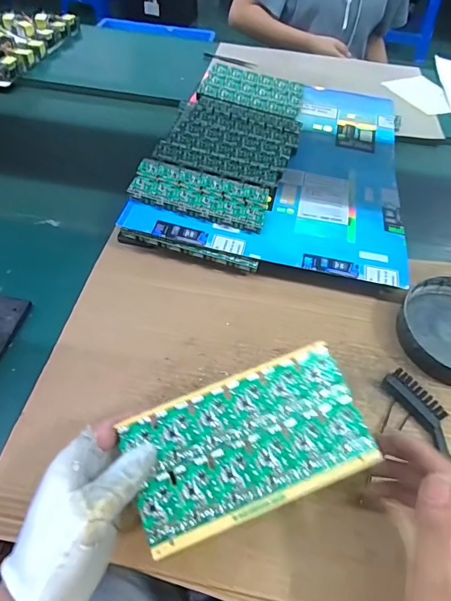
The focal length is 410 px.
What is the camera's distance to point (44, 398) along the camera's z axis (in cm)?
41.9

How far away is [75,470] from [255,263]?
0.310 meters

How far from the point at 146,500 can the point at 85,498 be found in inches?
1.77

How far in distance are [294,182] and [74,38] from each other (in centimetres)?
82.7

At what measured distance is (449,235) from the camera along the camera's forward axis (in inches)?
26.42

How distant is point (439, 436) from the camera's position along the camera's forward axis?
15.91 inches

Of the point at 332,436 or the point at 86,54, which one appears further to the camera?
the point at 86,54

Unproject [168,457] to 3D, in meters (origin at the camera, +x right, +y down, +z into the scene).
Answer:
(-0.042, 0.116, 0.307)

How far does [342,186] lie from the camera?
2.032 feet

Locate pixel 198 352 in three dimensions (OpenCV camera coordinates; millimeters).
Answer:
(-31, 59, 467)

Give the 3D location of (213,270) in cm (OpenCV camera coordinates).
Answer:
(-1.5, -4.0, 54.0)

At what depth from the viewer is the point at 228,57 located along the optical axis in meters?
0.997

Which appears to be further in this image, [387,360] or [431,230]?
[431,230]

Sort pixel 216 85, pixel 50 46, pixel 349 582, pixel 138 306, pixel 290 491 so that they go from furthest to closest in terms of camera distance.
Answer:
pixel 50 46, pixel 216 85, pixel 138 306, pixel 349 582, pixel 290 491

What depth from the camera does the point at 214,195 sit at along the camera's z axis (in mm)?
549

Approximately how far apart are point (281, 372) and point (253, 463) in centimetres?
7.1

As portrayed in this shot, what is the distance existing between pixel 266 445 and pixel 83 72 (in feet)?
3.460

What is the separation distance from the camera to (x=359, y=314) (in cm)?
50.3

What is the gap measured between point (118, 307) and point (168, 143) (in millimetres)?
268

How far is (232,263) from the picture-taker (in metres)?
0.516

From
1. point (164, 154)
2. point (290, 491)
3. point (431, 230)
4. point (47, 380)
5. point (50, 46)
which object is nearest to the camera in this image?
point (290, 491)

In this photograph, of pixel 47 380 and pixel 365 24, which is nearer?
pixel 47 380

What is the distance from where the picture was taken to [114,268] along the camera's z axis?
533mm
